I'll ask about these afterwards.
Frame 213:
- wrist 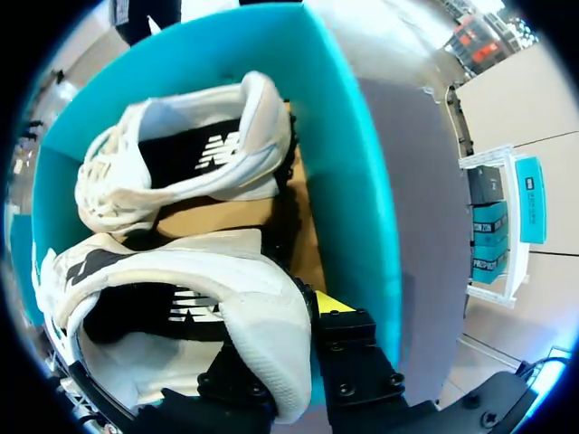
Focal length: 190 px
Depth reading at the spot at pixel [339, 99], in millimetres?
92 millimeters.

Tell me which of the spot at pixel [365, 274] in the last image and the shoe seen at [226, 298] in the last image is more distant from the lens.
The spot at pixel [365, 274] in the last image.

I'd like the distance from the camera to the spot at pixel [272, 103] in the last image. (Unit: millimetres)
94 millimeters.

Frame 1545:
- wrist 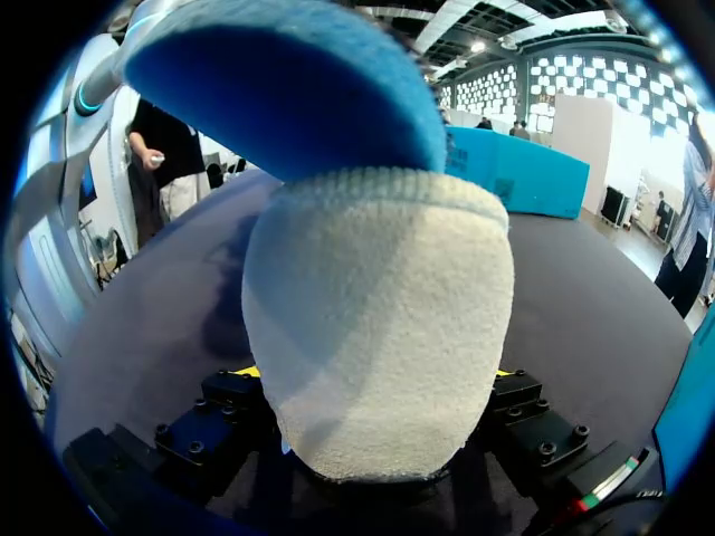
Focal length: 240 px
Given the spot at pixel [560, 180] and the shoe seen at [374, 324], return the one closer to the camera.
The shoe seen at [374, 324].

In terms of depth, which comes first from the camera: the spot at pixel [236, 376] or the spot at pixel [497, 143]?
The spot at pixel [236, 376].

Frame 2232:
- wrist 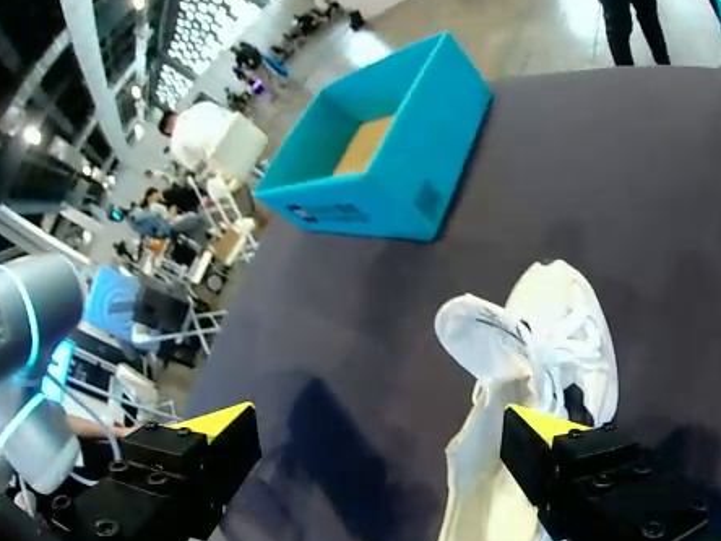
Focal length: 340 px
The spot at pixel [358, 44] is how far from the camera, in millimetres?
4153 millimeters.

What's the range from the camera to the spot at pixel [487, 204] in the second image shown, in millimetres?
48 millimeters.

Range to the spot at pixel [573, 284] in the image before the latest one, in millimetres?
201 millimeters.

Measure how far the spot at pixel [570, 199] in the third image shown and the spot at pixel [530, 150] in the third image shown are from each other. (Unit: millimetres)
107 millimeters.

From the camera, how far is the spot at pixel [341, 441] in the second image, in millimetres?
51 millimeters.

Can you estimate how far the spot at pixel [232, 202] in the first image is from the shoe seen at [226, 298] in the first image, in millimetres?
153 millimeters.

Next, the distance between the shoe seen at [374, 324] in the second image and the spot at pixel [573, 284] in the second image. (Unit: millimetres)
280 millimeters.

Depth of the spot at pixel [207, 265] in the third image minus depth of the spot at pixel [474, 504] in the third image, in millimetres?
1891 millimeters.

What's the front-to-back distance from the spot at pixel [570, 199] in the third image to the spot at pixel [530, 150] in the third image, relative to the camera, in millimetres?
70 millimeters.

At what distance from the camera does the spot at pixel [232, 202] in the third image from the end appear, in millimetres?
203 millimeters.

